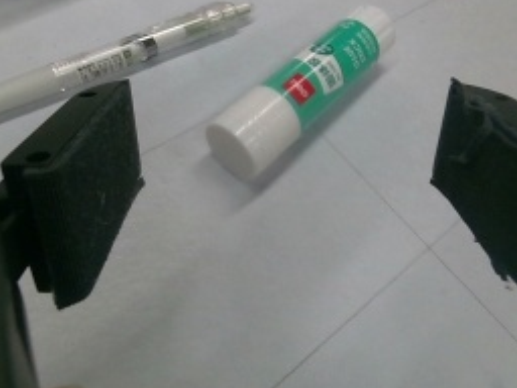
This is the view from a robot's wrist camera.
To grasp the glue stick at <263, 124>, what opening width is needed? Round it. Reply in plain English.
I'd estimate 2 centimeters.
What's the range from the camera to the glue stick at <263, 124>? Round it. Reply in plain English.
Roughly 16 centimeters.
